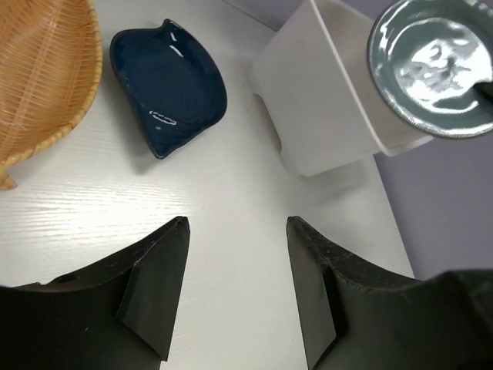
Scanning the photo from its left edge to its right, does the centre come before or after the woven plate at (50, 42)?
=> after
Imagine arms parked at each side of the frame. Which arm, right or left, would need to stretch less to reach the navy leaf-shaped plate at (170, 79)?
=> left
